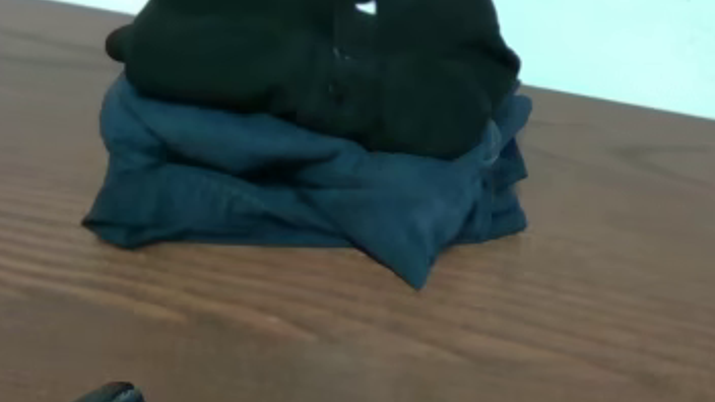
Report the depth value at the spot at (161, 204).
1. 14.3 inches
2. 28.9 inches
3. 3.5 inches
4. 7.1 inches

1

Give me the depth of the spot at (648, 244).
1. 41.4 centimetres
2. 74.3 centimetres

1

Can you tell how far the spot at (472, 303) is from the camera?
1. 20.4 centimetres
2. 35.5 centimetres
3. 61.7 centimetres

2

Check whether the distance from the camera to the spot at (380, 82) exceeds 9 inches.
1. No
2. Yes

2

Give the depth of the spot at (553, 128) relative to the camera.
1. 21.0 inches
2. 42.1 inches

1

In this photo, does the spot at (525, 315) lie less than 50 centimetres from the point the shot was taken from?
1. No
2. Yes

2

